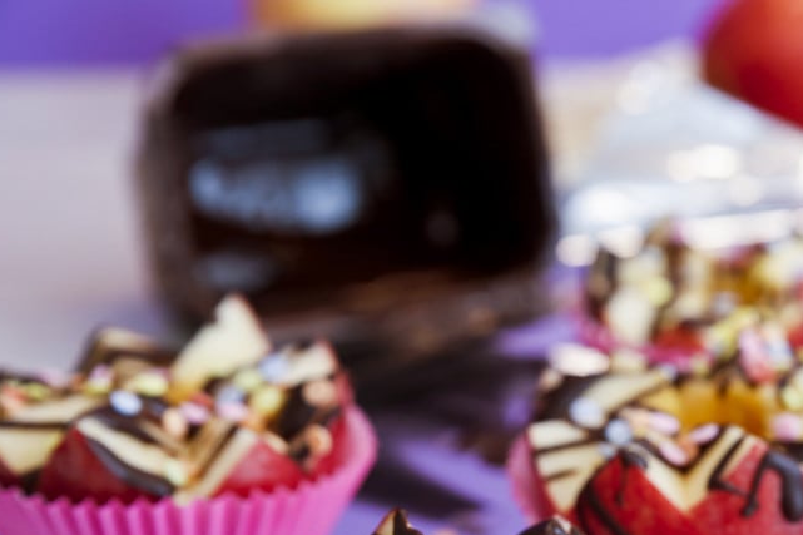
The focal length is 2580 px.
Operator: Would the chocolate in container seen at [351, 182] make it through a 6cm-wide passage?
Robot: no
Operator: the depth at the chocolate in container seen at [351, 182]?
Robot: 56.7cm
